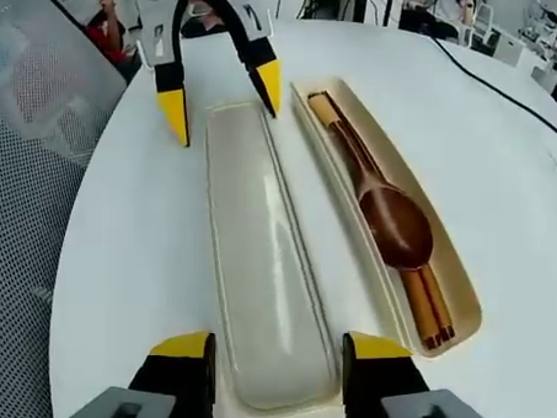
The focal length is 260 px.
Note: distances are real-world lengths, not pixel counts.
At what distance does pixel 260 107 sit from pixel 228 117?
3.1 cm

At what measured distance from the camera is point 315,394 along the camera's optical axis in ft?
0.337

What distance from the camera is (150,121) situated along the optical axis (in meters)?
0.228

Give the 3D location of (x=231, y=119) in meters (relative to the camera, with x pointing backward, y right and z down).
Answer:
(-0.220, -0.041, -0.080)

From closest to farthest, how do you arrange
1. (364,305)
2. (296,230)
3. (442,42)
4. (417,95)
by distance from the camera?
(364,305)
(296,230)
(417,95)
(442,42)

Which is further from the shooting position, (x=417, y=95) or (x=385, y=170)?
(x=417, y=95)

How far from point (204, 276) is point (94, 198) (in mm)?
122

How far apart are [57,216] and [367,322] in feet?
0.841

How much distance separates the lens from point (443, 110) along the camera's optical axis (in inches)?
9.77

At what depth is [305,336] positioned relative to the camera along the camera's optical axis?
121 mm

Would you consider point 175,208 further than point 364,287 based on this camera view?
Yes

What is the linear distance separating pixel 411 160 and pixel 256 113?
141 mm

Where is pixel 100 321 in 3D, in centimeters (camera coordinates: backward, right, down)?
(-12.0, -10.8, 6.7)

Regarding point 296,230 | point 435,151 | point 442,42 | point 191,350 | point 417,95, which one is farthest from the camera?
point 442,42

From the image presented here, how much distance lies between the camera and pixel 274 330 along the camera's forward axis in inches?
4.83

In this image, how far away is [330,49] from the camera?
0.329 metres

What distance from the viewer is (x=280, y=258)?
14.6 cm

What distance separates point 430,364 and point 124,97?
392mm

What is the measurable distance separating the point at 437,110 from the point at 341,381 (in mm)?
289

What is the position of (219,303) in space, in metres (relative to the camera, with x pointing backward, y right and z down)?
(-0.131, -0.032, 0.050)

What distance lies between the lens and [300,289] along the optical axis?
0.135m

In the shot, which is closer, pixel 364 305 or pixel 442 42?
pixel 364 305

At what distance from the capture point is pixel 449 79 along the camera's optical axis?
1.018ft
